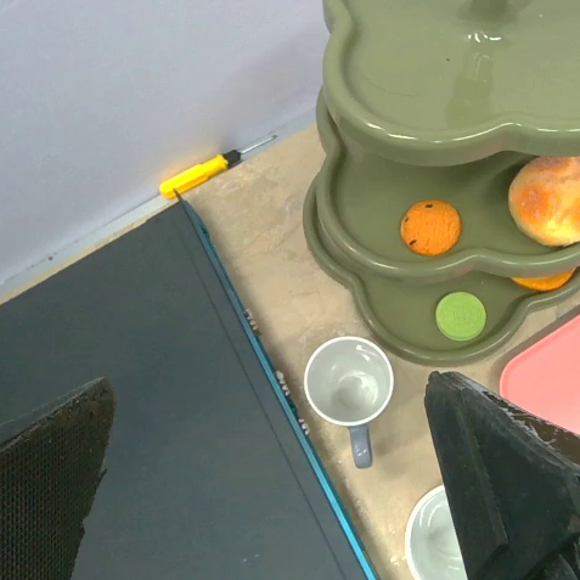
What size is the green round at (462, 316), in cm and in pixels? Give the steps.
True size ~ 4.4 cm
Edges: (435, 316), (485, 316)
Apparent size = 485 - 435 = 50 px
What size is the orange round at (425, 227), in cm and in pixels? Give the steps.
True size ~ 4.0 cm
Edges: (401, 227), (460, 227)
Apparent size = 460 - 401 = 59 px
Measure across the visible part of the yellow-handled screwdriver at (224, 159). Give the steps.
True size ~ 14.5 cm
Edges: (162, 193), (274, 134)
Apparent size = sqrt((274 - 162)**2 + (193 - 134)**2) = 127 px
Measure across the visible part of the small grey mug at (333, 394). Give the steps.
True size ~ 6.3 cm
Edges: (304, 386), (383, 409)
Apparent size = sqrt((383 - 304)**2 + (409 - 386)**2) = 82 px
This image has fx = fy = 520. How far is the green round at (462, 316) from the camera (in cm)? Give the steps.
Depth = focal length * true size / apparent size = 520 * 4.4 / 50 = 45.8 cm
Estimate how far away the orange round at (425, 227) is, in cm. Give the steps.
Depth = focal length * true size / apparent size = 520 * 4.0 / 59 = 35.3 cm
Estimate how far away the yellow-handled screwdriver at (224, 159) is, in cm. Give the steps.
Depth = focal length * true size / apparent size = 520 * 14.5 / 127 = 59.4 cm
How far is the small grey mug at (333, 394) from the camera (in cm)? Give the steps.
Depth = focal length * true size / apparent size = 520 * 6.3 / 82 = 40.0 cm
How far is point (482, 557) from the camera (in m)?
0.109
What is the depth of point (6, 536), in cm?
9.2
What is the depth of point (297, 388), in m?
0.493
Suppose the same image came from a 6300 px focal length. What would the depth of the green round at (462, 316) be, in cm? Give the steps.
Depth = focal length * true size / apparent size = 6300 * 4.4 / 50 = 554.4 cm
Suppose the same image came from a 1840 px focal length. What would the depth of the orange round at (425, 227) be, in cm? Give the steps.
Depth = focal length * true size / apparent size = 1840 * 4.0 / 59 = 124.7 cm
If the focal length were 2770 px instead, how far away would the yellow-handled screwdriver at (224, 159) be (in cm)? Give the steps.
Depth = focal length * true size / apparent size = 2770 * 14.5 / 127 = 316.3 cm
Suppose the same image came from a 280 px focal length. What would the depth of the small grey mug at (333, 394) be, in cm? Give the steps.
Depth = focal length * true size / apparent size = 280 * 6.3 / 82 = 21.5 cm
